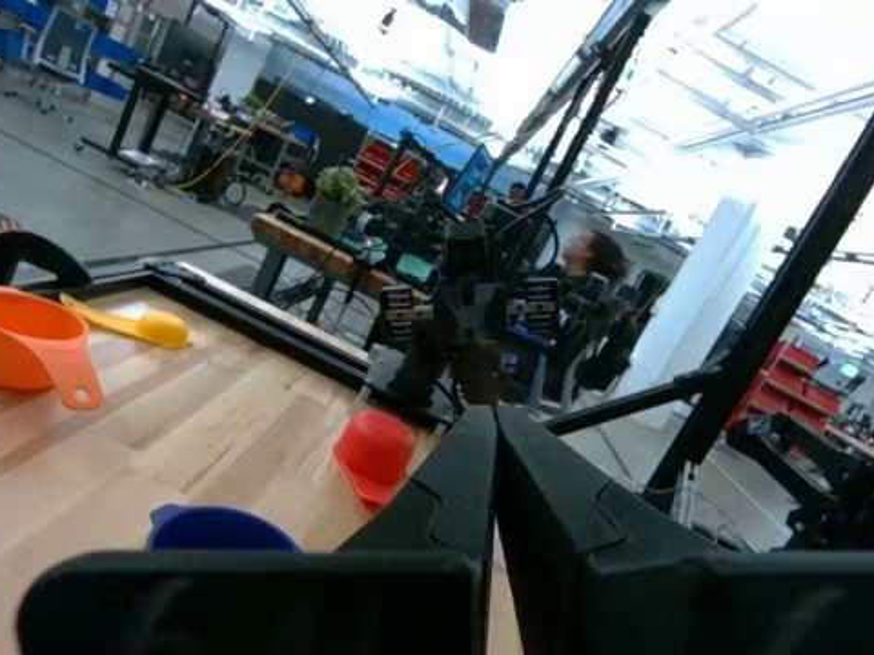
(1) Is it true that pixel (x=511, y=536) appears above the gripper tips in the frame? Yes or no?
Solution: No.
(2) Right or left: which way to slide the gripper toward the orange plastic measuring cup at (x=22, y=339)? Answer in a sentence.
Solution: From the hand's current position, the orange plastic measuring cup at (x=22, y=339) is to the left.
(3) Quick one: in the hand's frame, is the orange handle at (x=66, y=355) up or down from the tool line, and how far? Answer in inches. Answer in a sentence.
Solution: In the gripper's own frame, the vertical correction needed to align with the orange handle at (x=66, y=355) is 4.0 in down.
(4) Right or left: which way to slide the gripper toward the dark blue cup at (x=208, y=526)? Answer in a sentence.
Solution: From the hand's current position, the dark blue cup at (x=208, y=526) is to the left.
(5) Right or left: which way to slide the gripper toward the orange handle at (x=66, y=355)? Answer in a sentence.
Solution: From the hand's current position, the orange handle at (x=66, y=355) is to the left.
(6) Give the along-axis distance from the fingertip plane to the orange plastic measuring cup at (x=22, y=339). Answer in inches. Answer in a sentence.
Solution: Projected onto the approach axis, the distance from the fingertips to the orange plastic measuring cup at (x=22, y=339) comes to 11.0 in.
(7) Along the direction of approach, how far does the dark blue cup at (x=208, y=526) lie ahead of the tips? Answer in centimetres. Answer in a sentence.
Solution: For the fingertips to be even with the dark blue cup at (x=208, y=526), the arm must advance 15.6 cm.
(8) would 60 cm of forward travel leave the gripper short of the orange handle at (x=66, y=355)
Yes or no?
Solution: no
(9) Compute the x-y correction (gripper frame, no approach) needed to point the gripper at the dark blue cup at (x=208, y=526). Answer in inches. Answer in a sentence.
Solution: To line the gripper up with the dark blue cup at (x=208, y=526) in its own frame, it should move 5.3 in left and 5.7 in down.
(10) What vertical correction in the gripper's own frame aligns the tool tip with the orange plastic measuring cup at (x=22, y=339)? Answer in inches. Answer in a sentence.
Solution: The up/down move of the end effector in its own frame that lines it up with the orange plastic measuring cup at (x=22, y=339) is 3.4 in down.
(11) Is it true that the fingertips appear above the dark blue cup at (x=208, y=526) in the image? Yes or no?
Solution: Yes.
